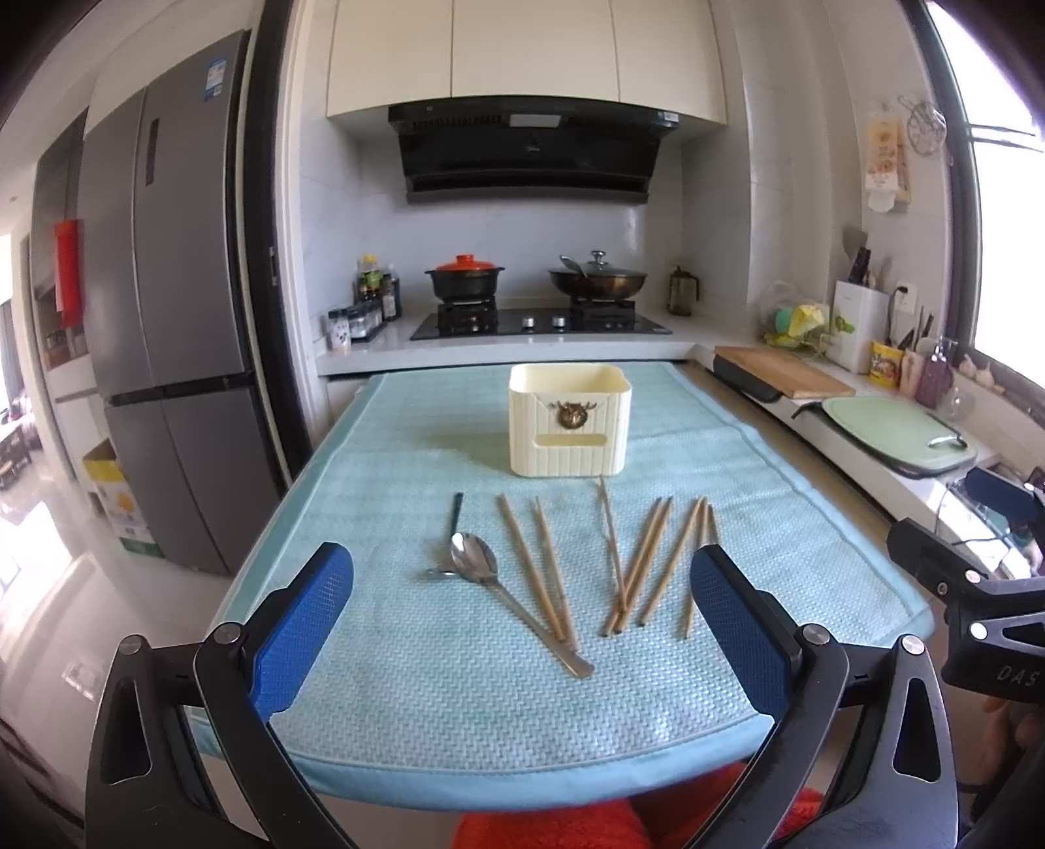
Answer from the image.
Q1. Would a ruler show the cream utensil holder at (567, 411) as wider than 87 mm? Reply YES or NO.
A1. YES

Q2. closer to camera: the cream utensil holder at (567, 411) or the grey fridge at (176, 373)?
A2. the cream utensil holder

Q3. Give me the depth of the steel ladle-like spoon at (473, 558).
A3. 392 mm

